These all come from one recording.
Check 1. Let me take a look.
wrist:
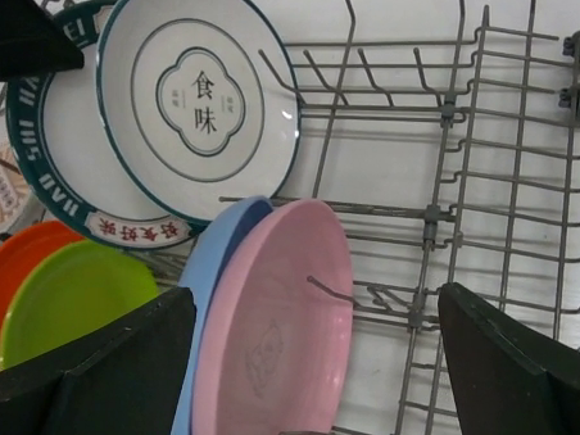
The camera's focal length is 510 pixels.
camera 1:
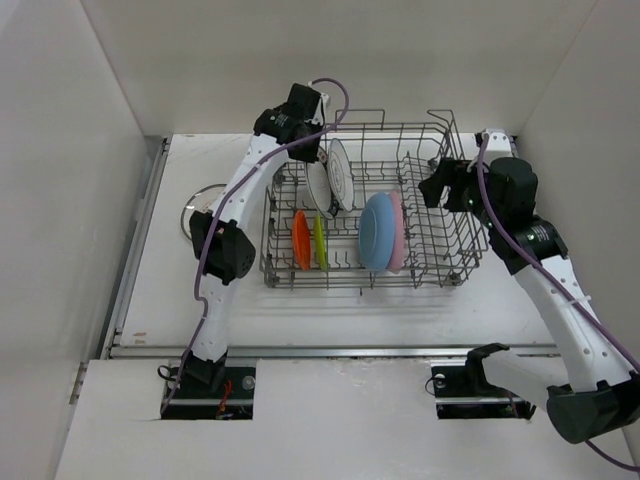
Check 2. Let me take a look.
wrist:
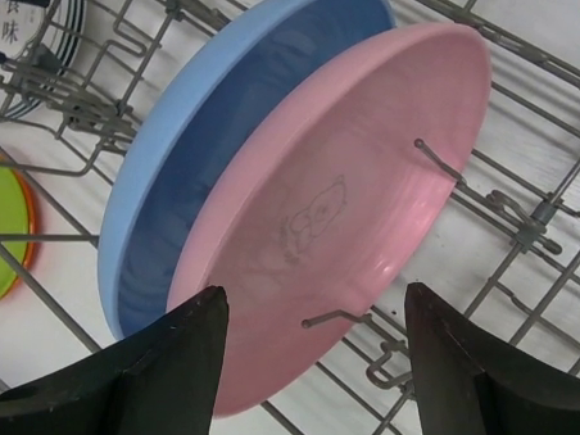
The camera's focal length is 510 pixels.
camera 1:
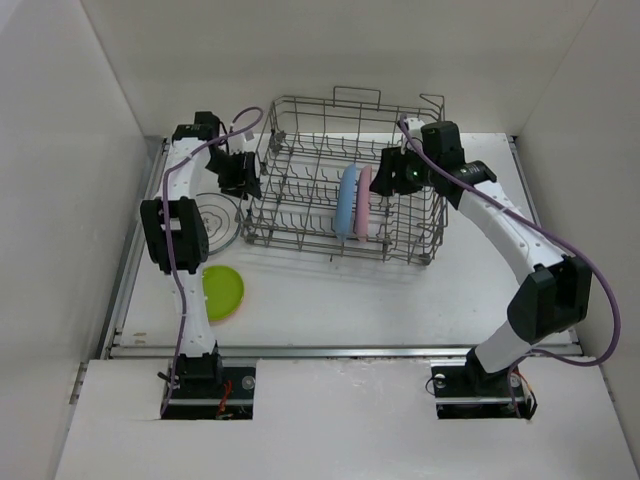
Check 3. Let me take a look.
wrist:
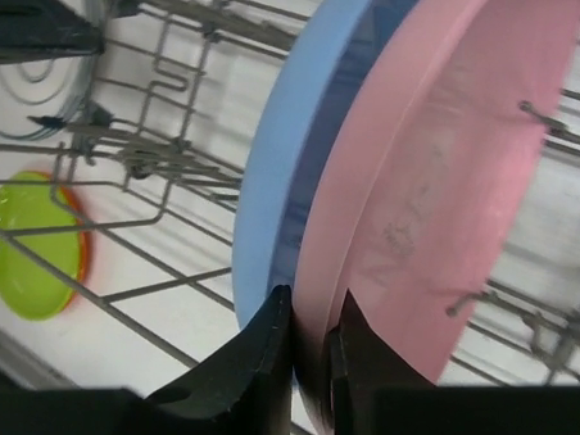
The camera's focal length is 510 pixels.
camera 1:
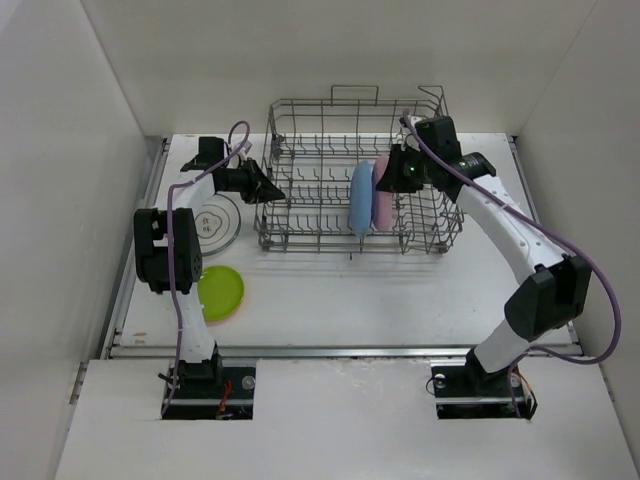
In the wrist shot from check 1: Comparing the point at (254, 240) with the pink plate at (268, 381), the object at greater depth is the pink plate at (268, 381).
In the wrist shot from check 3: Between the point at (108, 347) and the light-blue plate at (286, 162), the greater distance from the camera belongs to the point at (108, 347).
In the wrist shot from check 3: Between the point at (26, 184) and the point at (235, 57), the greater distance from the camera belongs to the point at (26, 184).
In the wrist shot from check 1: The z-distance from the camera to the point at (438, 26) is 49.8 centimeters.
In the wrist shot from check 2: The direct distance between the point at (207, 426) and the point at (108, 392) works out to 5.5 centimeters.
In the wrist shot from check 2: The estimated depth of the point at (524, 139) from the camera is 30.8 centimeters.
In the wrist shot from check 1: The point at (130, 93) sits 36.9 centimeters from the camera.
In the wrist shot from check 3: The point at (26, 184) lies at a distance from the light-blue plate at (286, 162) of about 46.0 centimeters.
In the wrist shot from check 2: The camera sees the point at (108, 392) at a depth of 7.7 centimeters.
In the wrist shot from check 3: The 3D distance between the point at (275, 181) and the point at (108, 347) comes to 43.4 centimeters.
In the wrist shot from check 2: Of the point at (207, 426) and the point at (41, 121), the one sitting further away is the point at (41, 121).
